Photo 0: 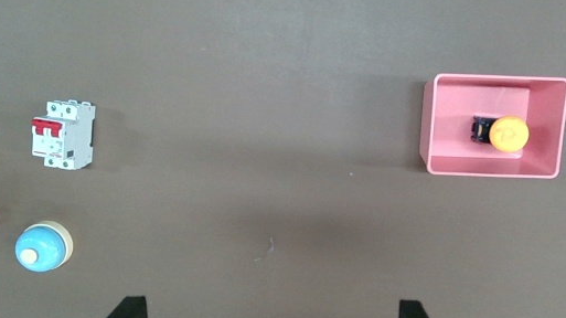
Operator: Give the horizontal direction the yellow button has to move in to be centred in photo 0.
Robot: Left.
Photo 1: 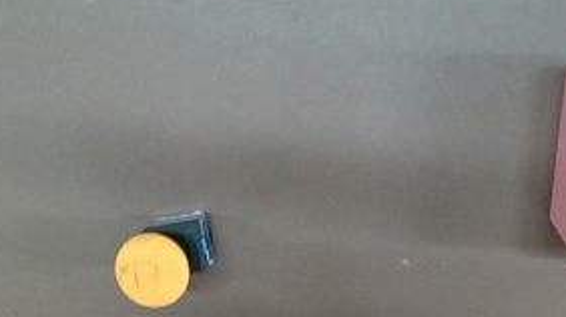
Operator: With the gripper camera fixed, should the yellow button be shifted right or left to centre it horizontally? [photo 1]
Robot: Right.
